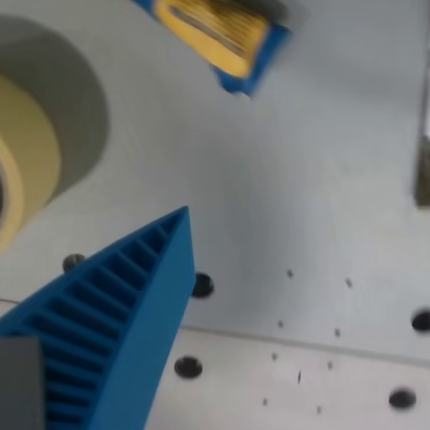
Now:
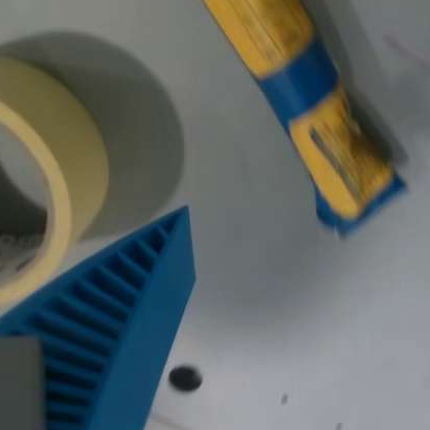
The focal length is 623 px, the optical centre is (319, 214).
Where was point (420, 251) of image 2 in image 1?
[338, 90]
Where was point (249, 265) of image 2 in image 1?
[202, 162]
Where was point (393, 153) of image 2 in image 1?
[271, 9]
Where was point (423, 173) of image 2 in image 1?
[305, 16]
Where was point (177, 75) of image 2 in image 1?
[64, 19]
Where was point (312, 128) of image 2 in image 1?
[171, 7]
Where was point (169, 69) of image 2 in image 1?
[55, 17]
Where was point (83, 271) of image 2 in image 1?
on the gripper
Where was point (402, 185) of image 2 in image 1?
[286, 32]
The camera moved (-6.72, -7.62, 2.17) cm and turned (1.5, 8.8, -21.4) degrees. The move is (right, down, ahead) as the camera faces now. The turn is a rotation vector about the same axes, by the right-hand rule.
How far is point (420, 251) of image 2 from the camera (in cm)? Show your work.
Same point in image 1: (338, 90)
Lens distortion: small
Corrected for the turn = (338, 90) rotated by (-1.5, -8.8, 21.4) degrees = (285, 104)
Parallax in y = 104 − 251 = -147 px
Pixels from centre = 104 − 214 = -110 px
Depth = (focal length × move down − pixels from centre × move ahead) / parallax = (623 × (-7.62) − (-110) × 2.17) / (-147) = (-4747.26 − (-238.7)) / (-147) = -4508.56 / (-147) = 30.7 cm
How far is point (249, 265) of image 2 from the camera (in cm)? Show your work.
Same point in image 1: (202, 162)
Lens distortion: small
Corrected for the turn = (202, 162) rotated by (-1.5, -8.8, 21.4) degrees = (127, 118)
Parallax in y = 118 − 265 = -147 px
Pixels from centre = 118 − 214 = -96 px
Depth = (focal length × move down − pixels from centre × move ahead) / parallax = (623 × (-7.62) − (-96) × 2.17) / (-147) = (-4747.26 − (-208.32)) / (-147) = -4538.94 / (-147) = 30.9 cm
